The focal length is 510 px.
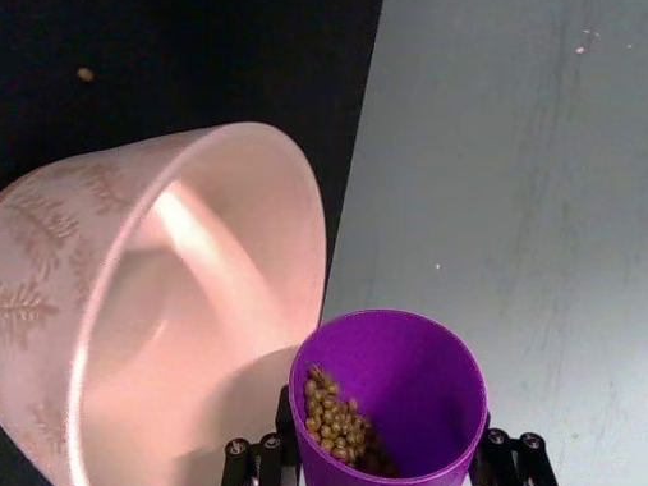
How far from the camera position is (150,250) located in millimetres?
219

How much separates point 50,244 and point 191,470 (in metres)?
0.105

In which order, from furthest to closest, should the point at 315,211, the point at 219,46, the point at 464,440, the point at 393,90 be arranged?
the point at 393,90, the point at 219,46, the point at 315,211, the point at 464,440

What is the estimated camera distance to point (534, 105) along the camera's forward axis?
67.0cm

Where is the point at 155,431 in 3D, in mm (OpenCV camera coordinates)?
(-66, 73, 202)

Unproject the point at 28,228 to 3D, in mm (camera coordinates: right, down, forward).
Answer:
(-81, -4, 140)

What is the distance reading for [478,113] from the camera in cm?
69.8

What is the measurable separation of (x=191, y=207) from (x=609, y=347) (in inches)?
23.39

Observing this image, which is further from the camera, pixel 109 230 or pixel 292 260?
pixel 292 260

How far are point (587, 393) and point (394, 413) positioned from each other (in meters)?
0.565

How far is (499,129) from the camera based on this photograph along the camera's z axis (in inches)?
26.99

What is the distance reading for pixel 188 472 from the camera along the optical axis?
0.190 meters

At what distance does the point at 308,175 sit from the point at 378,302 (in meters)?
0.554

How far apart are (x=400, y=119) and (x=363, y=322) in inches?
24.70

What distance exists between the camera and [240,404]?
0.219 metres

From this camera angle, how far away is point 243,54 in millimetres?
275

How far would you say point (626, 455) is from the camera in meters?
0.603

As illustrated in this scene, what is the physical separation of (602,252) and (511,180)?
0.147 metres

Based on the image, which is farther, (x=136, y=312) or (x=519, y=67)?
(x=519, y=67)

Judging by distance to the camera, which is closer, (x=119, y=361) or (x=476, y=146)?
(x=119, y=361)

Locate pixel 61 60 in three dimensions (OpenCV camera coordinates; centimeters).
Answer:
(-9.3, -6.5, 17.9)

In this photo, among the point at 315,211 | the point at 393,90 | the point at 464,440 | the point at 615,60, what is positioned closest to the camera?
the point at 464,440

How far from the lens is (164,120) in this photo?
230mm
